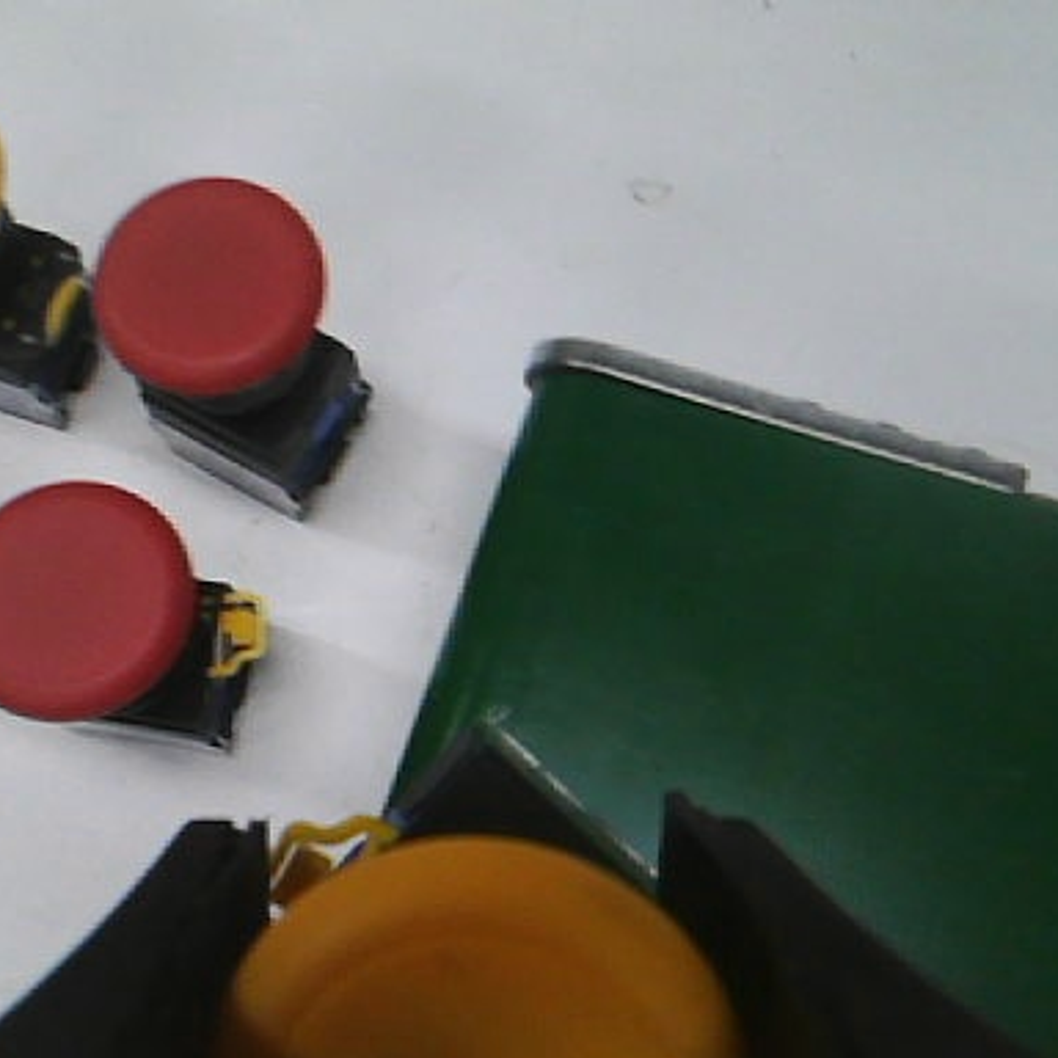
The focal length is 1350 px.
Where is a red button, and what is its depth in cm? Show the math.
Position in the image: (67, 599)
Edge pixels: (17, 498), (121, 705)
Apparent size = √((121 − 17)² + (705 − 498)²) = 232 px
True size ≈ 3.6 cm
Distance = focal length × true size / apparent size = 1350 × 3.6 / 232 = 20.9 cm
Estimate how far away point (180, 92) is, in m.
0.312
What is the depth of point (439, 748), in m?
0.209
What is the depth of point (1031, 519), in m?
0.214
